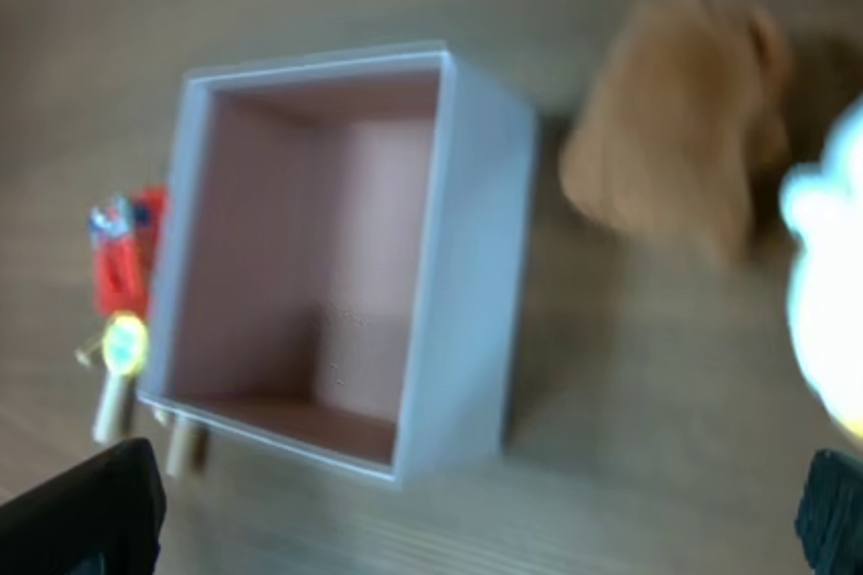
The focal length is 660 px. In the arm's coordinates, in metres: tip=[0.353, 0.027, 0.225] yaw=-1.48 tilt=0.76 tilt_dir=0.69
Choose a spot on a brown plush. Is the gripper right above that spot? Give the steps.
Brown plush: at (677, 137)
Spot straight below the gripper: (738, 391)
Offset right in the image ≈ -0.007 m
Offset up in the image ≈ 0.100 m
Image right, in the arm's axes = (cos(yaw), sin(yaw)) = (cos(-1.48), sin(-1.48)) = (0.091, -0.996)
Image up, in the arm's axes = (-sin(yaw), cos(yaw)) = (0.996, 0.091)
Move = offset right · image right + offset up · image up = -0.007 · (0.091, -0.996) + 0.100 · (0.996, 0.091) = (0.099, 0.016) m
New position = tip + move = (0.353, 0.027) + (0.099, 0.016) = (0.452, 0.043) m
Length of the move = √(0.099² + 0.016²) = 0.100 m
Lined up (within 0.02 m)? 0.100 ≥ 0.02, so no
